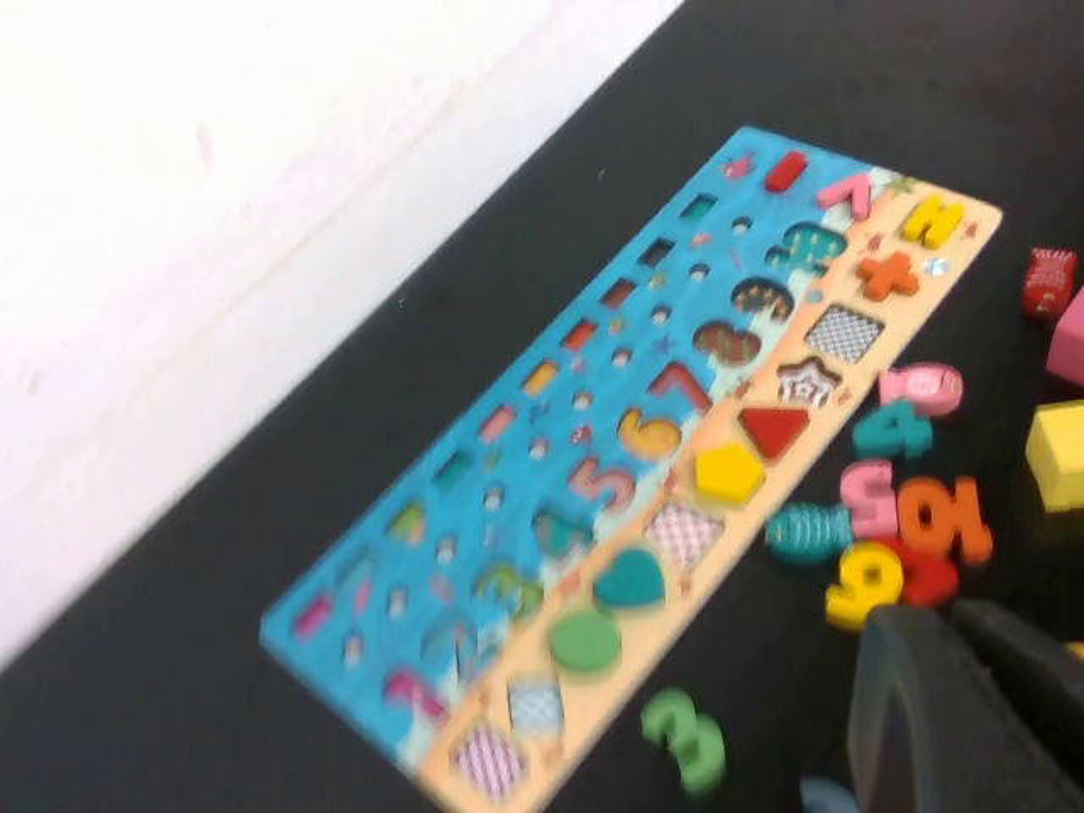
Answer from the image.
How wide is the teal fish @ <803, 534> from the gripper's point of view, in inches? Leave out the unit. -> 1.1
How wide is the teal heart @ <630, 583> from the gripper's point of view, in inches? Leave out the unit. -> 1.2
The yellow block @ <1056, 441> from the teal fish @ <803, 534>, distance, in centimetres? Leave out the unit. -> 11.9
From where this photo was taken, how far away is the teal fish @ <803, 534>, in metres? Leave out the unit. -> 0.491
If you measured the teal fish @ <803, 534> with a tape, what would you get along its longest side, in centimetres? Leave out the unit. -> 3.9
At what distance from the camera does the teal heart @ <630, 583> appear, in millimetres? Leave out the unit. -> 498
